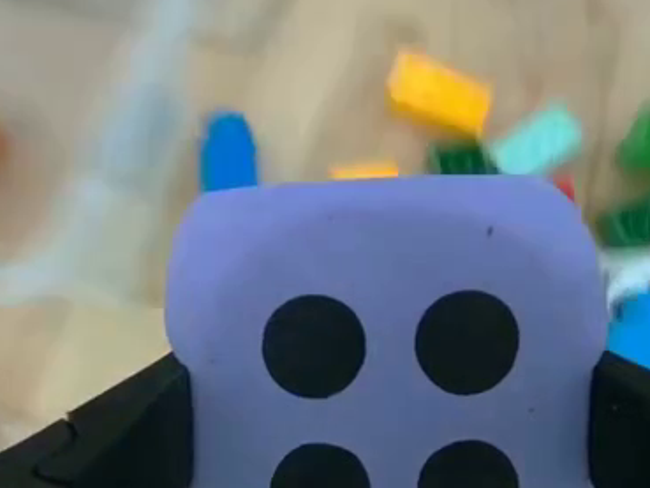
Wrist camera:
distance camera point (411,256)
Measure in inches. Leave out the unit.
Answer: 3.5
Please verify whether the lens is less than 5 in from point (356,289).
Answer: yes
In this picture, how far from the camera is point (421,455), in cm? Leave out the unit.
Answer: 9.1
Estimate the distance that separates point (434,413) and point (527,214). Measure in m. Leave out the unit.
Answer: 0.035
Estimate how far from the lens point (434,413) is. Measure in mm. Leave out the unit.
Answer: 90
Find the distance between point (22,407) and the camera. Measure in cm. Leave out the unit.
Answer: 31.2
